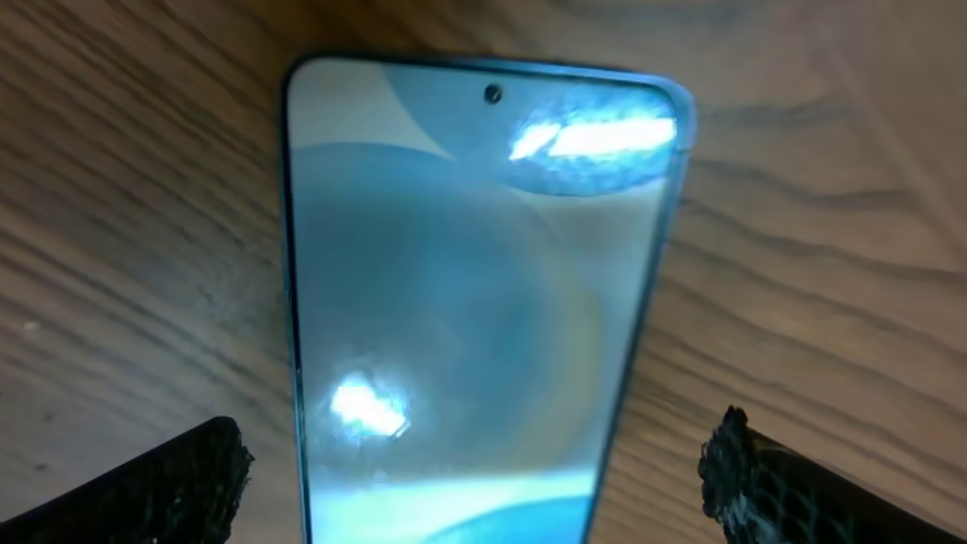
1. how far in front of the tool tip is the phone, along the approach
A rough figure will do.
It's 26 mm.
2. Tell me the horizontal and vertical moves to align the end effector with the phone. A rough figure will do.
Move 1 mm left and 21 mm up to align with the phone.
